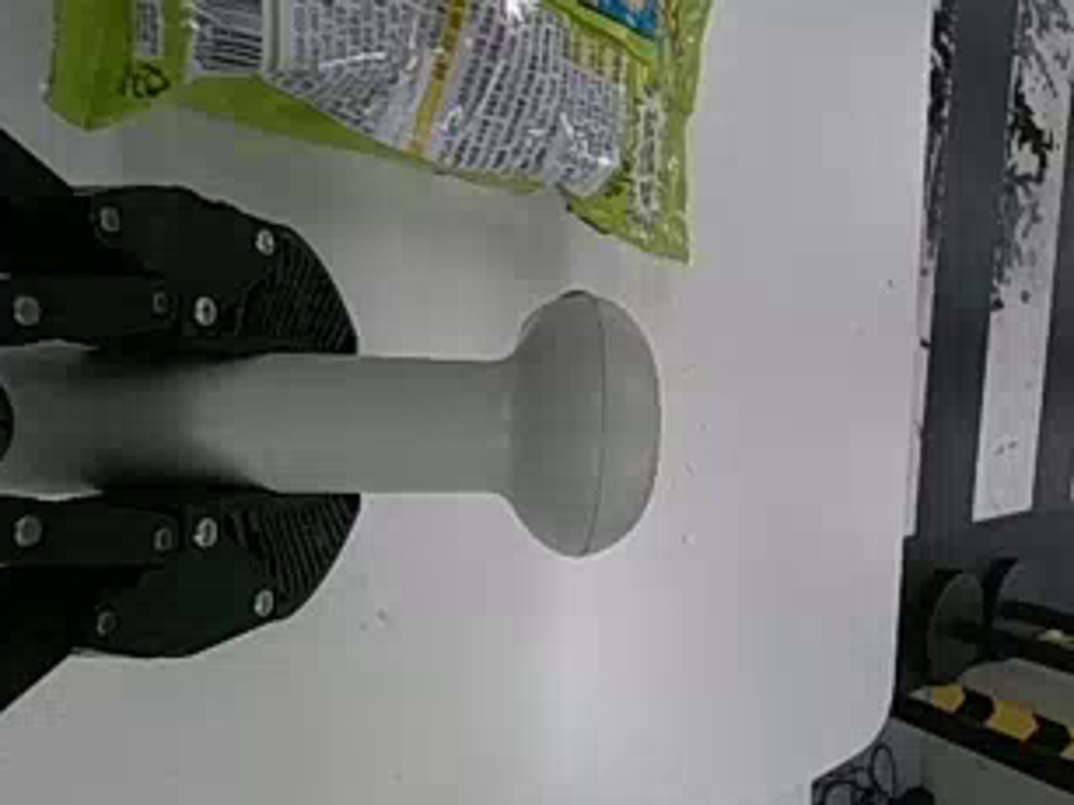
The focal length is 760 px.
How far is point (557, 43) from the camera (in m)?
0.258
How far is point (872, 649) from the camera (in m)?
0.517
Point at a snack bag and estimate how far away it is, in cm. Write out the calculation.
Pixel: (526, 96)
Endpoints: (54, 76), (682, 130)
Span in pixels = sqrt((682 - 54)**2 + (130 - 76)**2) = 630 px
Real span ~ 21.8 cm
Distance from the camera = focal length * real span / span in pixels = 760 * 21.8 / 630 = 26.3 cm
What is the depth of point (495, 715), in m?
0.332
